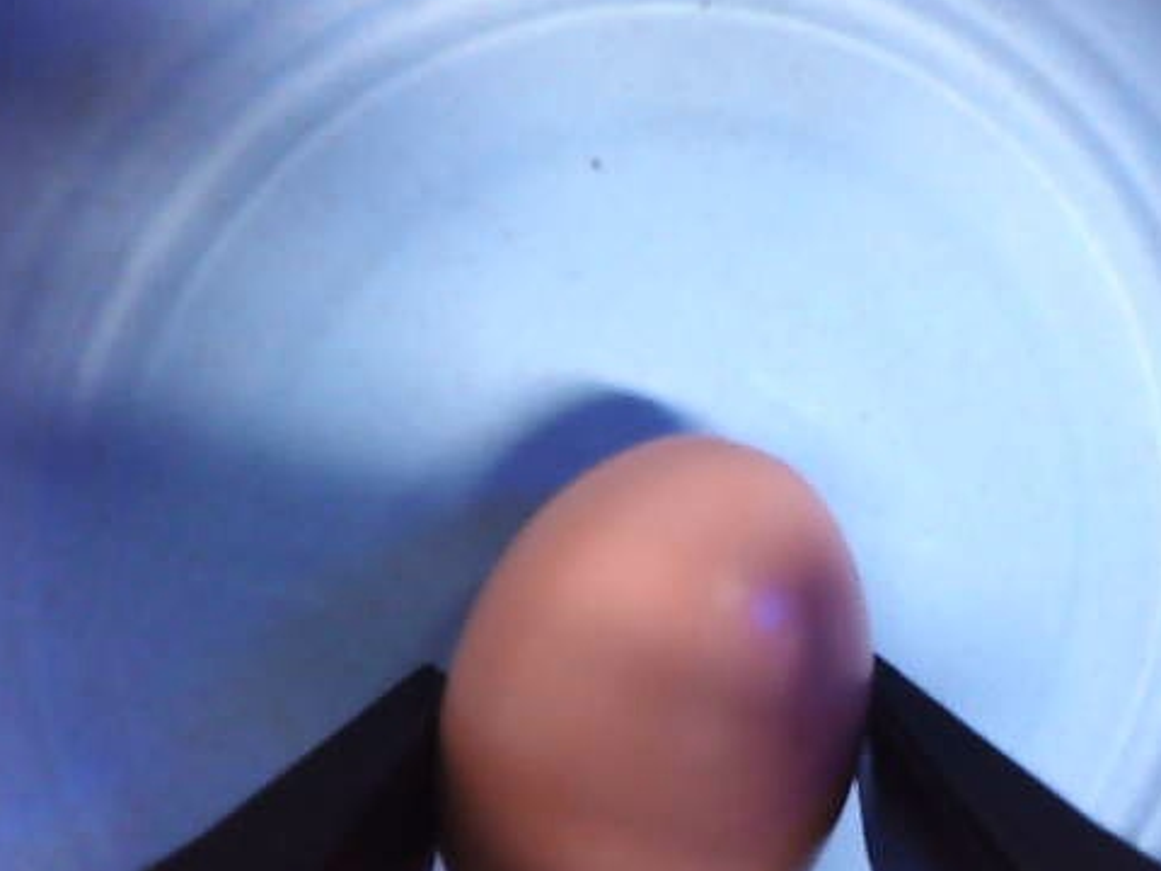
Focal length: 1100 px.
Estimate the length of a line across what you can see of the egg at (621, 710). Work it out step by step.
Real size ≈ 4.1 cm
Edges: (455, 655), (848, 786)
Apparent size = √((848 - 455)² + (786 - 655)²) = 414 px
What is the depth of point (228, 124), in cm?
13.5
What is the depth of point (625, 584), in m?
0.103
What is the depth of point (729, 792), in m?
0.098
